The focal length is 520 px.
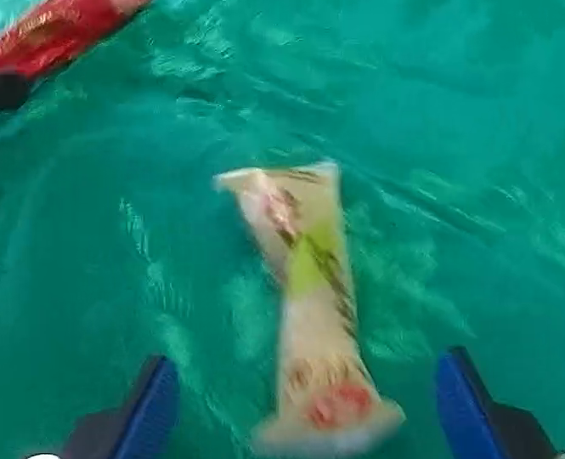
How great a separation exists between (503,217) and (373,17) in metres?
0.117

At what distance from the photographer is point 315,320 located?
14.1cm

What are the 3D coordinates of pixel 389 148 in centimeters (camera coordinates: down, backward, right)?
(-3.0, -18.7, 3.9)

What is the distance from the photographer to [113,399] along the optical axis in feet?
0.506

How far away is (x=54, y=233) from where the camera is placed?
0.619ft

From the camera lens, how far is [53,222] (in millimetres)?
191

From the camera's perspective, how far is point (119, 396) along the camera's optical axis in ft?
0.507

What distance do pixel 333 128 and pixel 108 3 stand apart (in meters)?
0.137

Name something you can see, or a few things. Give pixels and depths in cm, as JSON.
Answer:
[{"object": "pale green-and-white wrapper", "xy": [312, 308], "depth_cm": 14.3}]

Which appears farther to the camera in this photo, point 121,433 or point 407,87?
point 407,87

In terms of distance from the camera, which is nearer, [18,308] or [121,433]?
[121,433]

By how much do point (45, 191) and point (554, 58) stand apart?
0.743 ft

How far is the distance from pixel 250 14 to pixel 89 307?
0.508 ft

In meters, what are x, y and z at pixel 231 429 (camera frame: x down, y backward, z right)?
(0.058, -0.145, -0.015)

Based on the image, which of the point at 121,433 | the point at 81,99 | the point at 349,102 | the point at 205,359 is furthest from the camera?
the point at 81,99

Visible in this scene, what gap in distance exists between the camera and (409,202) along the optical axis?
6.87 inches

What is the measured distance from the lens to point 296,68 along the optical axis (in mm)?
215

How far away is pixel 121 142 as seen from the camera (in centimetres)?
20.6
